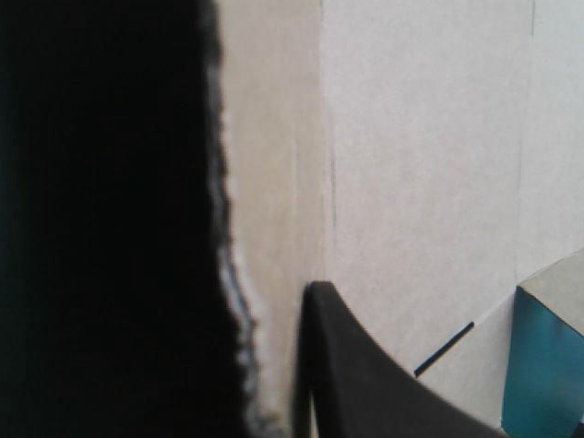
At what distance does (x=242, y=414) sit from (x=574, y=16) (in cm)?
35.4

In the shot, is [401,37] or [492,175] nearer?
[401,37]

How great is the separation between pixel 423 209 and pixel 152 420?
17.8cm

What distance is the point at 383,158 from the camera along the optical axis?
18.7cm

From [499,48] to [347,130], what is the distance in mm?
132

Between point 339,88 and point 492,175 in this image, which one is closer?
point 339,88

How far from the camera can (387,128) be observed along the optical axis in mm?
187

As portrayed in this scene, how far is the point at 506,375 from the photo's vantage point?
0.324m

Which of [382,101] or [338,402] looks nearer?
[338,402]

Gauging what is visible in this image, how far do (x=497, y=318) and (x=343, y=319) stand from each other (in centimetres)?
24.8

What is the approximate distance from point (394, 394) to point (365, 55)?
0.426ft

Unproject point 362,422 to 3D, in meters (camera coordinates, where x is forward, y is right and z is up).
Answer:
(0.063, 0.009, -0.027)

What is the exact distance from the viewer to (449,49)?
0.681 feet

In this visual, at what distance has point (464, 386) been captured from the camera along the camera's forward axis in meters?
0.285

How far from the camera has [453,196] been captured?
23.6 centimetres

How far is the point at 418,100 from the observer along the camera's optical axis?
0.197 meters

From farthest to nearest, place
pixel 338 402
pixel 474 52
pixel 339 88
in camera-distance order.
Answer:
pixel 474 52, pixel 339 88, pixel 338 402

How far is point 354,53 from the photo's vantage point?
0.163 meters

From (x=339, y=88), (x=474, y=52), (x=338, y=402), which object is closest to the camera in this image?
(x=338, y=402)

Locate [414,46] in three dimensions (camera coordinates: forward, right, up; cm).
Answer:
(18.7, 5.1, 7.2)

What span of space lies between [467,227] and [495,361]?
0.110 meters

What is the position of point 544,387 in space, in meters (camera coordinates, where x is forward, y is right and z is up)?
(0.307, 0.164, -0.110)

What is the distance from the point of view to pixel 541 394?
0.309 m
